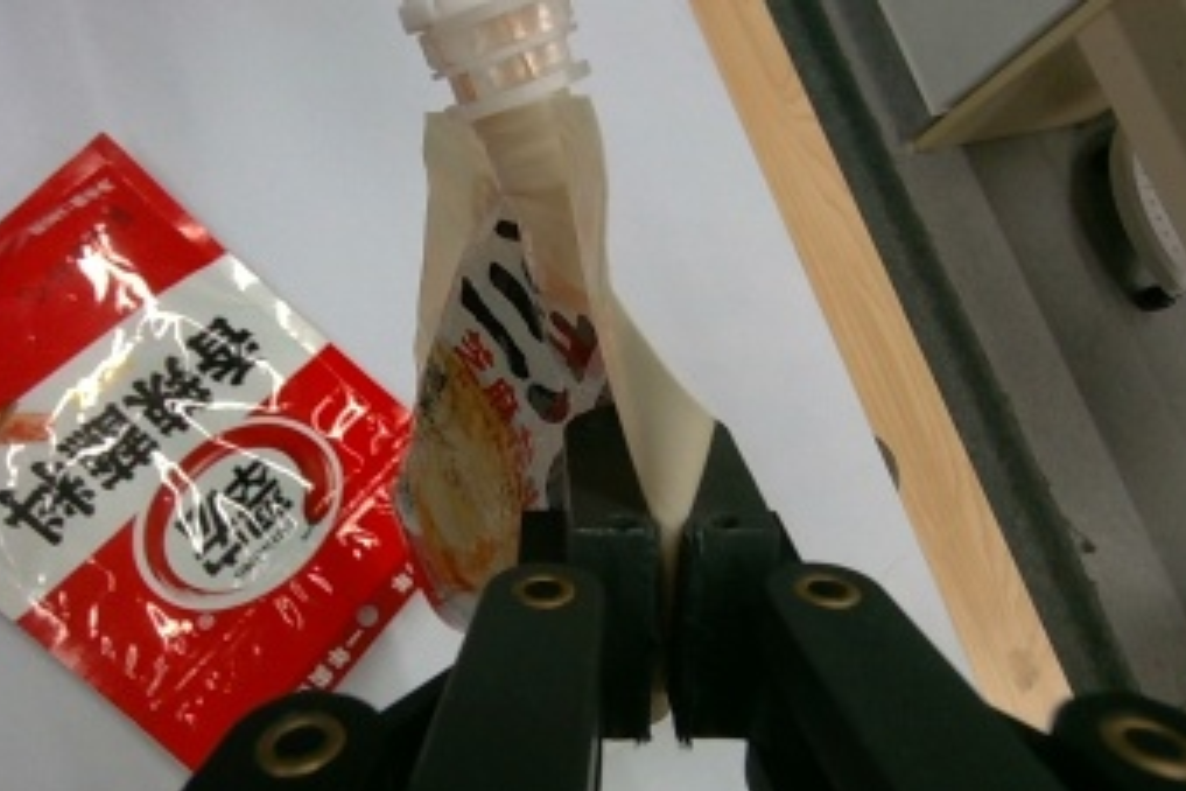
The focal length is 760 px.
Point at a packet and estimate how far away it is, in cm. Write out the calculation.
Position in the image: (131, 467)
Opposite edges: (2, 611), (286, 301)
Span in the image = sqrt((286 - 2)^2 + (611 - 301)^2) = 420 px
Physical span: about 15.6 cm
Distance = focal length * physical span / span in the image = 760 * 15.6 / 420 = 28.2 cm
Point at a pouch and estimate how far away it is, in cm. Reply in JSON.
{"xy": [509, 411], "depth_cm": 13.5}
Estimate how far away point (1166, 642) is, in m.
1.35
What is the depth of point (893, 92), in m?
1.46
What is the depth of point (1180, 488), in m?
1.48
